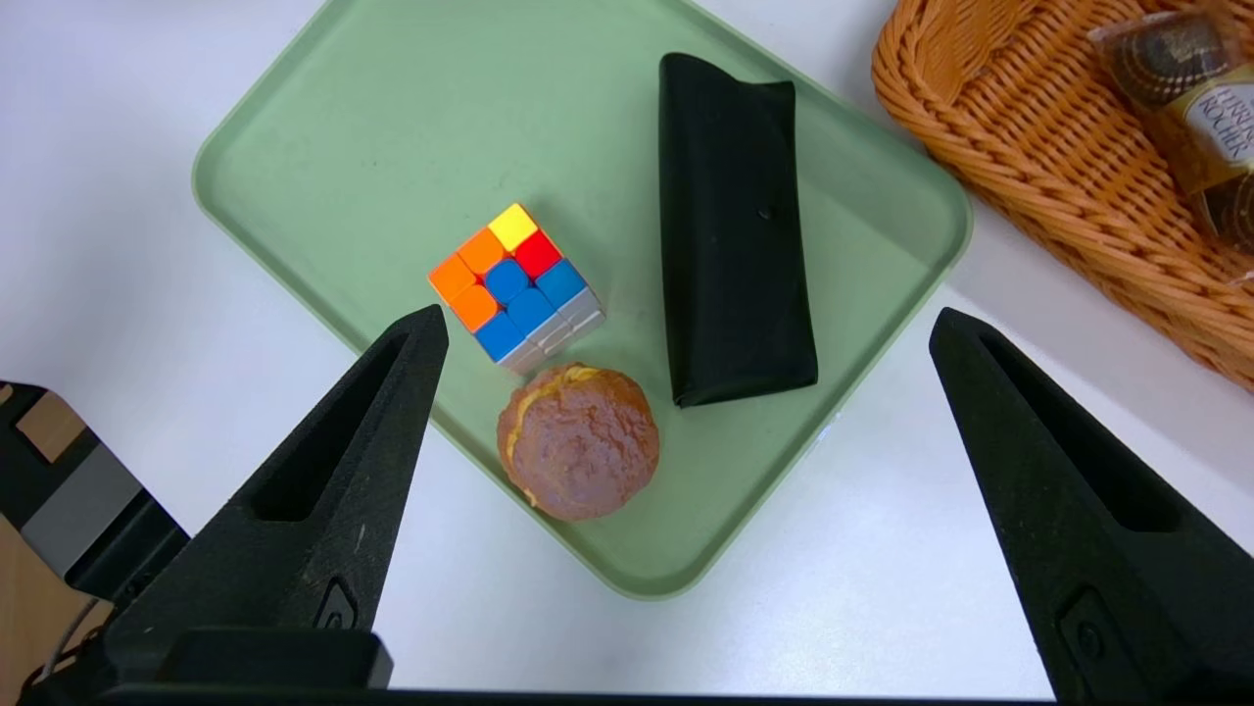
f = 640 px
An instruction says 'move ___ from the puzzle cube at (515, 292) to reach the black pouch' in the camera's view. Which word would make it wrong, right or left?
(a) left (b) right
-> (a) left
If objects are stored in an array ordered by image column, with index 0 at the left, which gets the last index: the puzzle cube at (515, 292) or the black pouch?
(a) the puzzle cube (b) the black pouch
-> (b) the black pouch
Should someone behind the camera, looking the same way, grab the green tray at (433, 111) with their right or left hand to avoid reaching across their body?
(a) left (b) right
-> (a) left
